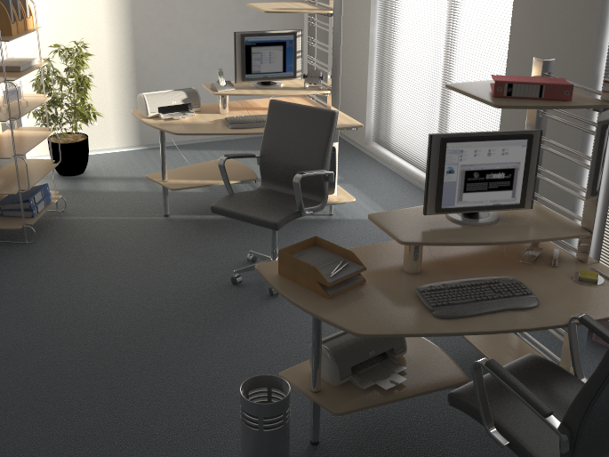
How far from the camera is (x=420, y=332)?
299 centimetres

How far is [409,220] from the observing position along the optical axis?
141 inches

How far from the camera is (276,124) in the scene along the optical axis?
4915 mm

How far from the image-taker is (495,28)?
5.39m

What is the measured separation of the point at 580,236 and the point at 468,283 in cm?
57

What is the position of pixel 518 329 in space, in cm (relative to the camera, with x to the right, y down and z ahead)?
(82, 39, 302)

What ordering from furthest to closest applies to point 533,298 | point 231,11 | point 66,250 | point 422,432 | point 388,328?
point 231,11 → point 66,250 → point 422,432 → point 533,298 → point 388,328

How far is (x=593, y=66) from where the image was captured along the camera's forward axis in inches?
177

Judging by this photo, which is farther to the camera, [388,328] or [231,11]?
[231,11]

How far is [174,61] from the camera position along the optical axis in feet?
23.6

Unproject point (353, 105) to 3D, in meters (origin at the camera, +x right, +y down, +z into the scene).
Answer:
(0.47, -1.18, 7.50)

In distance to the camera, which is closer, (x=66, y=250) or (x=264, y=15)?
(x=66, y=250)

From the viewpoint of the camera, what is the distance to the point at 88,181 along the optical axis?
258 inches

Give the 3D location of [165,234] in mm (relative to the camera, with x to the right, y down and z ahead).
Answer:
(-981, 40, 5586)

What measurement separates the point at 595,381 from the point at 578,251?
1.29 metres

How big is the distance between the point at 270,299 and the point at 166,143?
10.4 feet

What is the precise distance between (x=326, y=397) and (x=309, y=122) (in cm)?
198

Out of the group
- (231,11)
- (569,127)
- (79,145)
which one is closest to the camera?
(569,127)

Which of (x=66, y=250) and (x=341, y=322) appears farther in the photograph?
(x=66, y=250)

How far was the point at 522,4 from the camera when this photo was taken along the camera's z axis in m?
4.99

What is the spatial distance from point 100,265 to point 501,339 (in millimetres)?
2578

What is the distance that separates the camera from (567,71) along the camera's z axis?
470 centimetres

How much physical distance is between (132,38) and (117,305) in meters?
3.20
